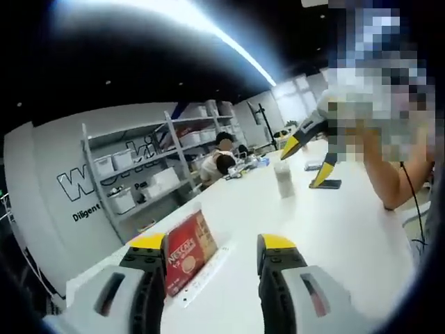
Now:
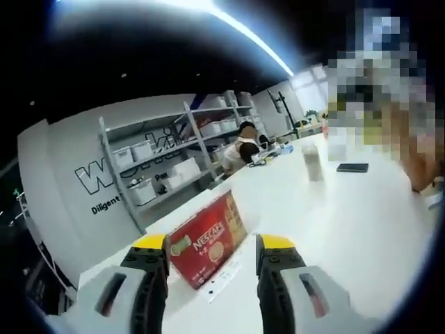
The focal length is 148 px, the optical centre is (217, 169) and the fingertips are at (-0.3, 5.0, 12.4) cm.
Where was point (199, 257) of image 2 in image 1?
[173, 269]
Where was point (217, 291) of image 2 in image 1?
[191, 298]
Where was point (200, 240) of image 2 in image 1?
[173, 255]
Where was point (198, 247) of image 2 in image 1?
[172, 260]
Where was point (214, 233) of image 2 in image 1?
[186, 248]
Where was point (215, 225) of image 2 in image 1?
[186, 241]
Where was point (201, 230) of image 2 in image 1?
[175, 245]
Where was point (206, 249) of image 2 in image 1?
[179, 262]
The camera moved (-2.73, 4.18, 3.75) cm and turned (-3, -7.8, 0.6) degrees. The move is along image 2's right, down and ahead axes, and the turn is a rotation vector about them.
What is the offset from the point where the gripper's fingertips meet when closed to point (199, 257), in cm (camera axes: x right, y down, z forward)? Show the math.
Match in image 1: (173, 269)
Lens distortion: too large to triangulate
Estimated depth: about 29.3 cm
Right of the camera: about -4.3 cm
Down from the camera: about 20.1 cm
Offset = (right, down, depth) - fingertips = (-4.3, 20.1, 29.3) - (-0.3, 5.0, 12.4) = (-4.0, 15.1, 16.9) cm
Is that point where the fingertips would close? no
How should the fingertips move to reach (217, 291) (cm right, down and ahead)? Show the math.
Match in image 1: (191, 298)
Lens distortion: too large to triangulate
Estimated depth: about 24.9 cm
Right of the camera: about 0.0 cm
Down from the camera: about 27.7 cm
Offset = (right, down, depth) - fingertips = (0.0, 27.7, 24.9) - (-0.3, 5.0, 12.4) = (0.3, 22.7, 12.5) cm
Is that point where the fingertips would close? no
